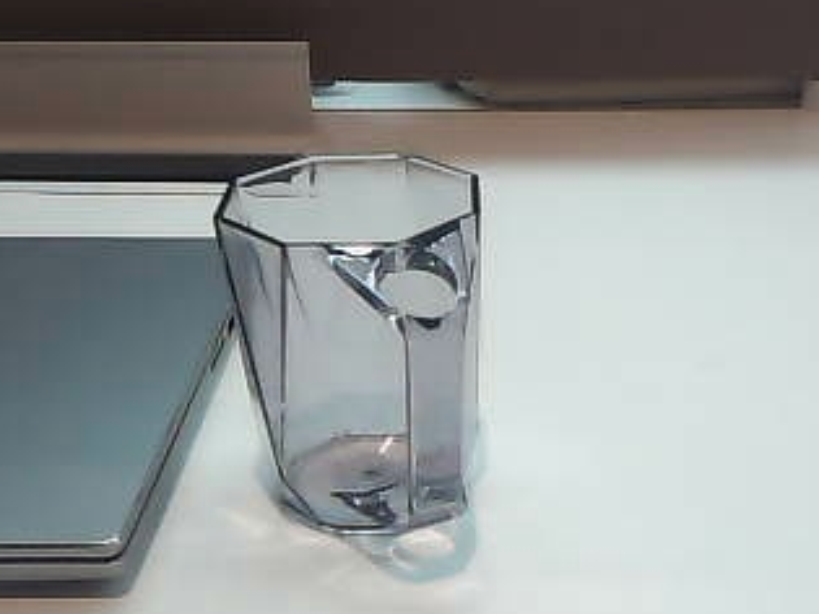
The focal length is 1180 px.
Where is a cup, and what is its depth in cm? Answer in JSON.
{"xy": [354, 344], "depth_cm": 32.9}
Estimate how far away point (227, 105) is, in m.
0.72
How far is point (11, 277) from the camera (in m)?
0.50
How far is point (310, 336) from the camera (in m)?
0.33
